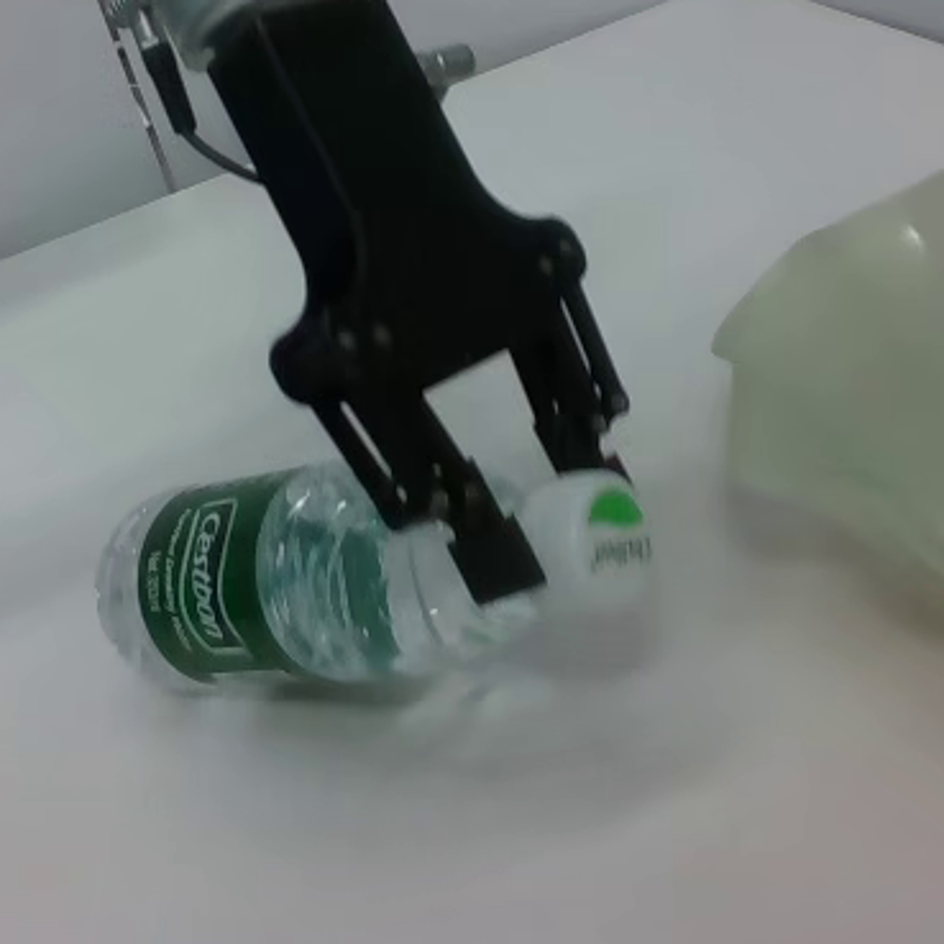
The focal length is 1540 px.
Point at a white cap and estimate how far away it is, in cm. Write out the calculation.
Position in the image: (587, 530)
Edge pixels: (571, 473), (605, 612)
Span in pixels = sqrt((605 - 571)**2 + (612 - 473)**2) = 143 px
Physical span ~ 3.3 cm
Distance = focal length * physical span / span in pixels = 1540 * 3.3 / 143 = 35.5 cm
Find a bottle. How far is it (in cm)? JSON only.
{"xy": [275, 576], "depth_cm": 41.7}
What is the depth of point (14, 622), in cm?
53.5
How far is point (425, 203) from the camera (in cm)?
35.0
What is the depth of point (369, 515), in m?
0.401
